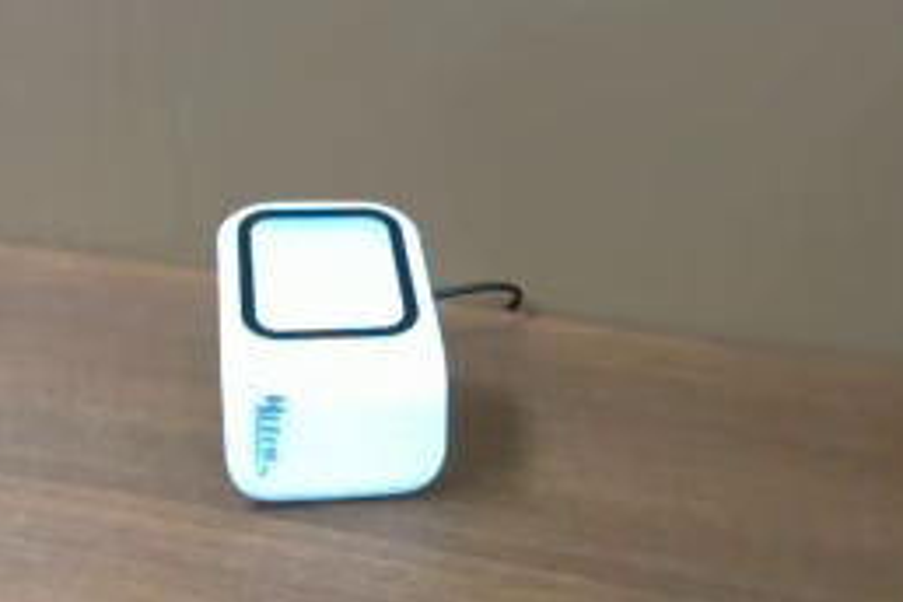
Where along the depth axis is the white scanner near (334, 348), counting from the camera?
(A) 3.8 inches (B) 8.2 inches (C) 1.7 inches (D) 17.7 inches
(D)
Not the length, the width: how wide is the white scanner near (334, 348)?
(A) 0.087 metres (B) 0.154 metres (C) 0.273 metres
(A)
